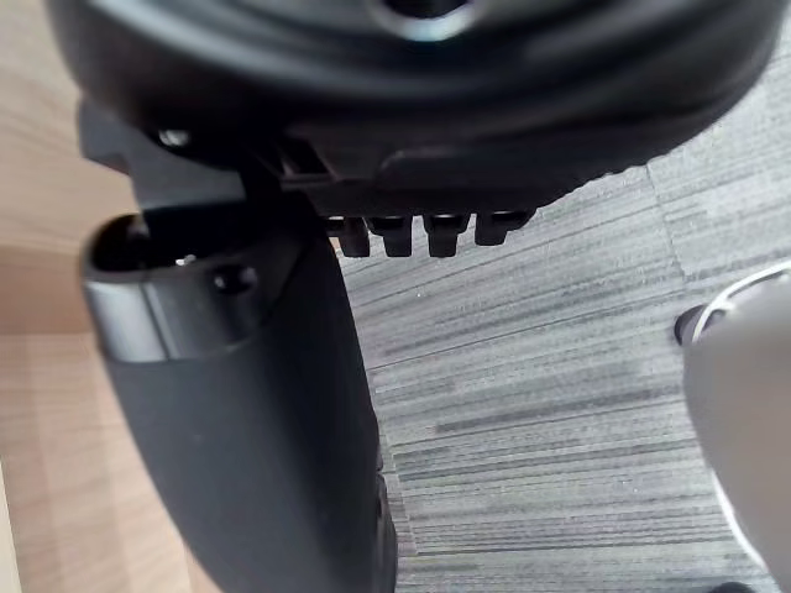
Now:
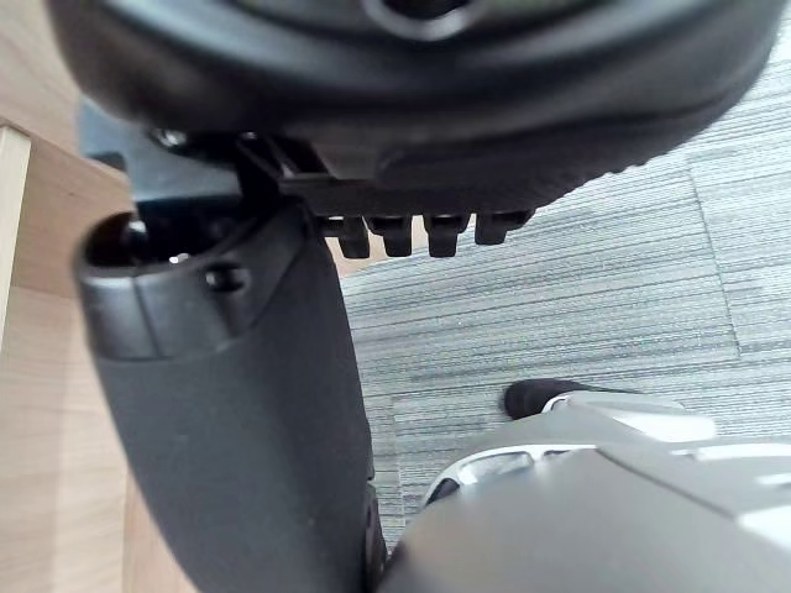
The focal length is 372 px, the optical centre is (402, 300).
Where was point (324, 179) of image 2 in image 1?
on the gripper
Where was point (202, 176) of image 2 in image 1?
moved
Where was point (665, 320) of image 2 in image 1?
[609, 261]
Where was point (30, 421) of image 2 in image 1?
[72, 441]
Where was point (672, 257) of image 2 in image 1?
[611, 195]
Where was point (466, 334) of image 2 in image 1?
[426, 304]
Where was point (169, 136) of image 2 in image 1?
on the gripper
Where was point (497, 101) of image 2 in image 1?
on the gripper
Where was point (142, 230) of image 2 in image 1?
on the gripper
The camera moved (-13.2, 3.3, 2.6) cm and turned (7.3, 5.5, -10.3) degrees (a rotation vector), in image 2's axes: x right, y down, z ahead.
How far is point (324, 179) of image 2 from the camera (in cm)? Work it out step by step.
Same point in image 1: it moves with the camera, so can't triangulate
Depth ≈ 6.9 cm
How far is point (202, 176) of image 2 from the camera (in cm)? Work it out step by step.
Same point in image 1: it moved, so can't triangulate
Depth ≈ 5.1 cm
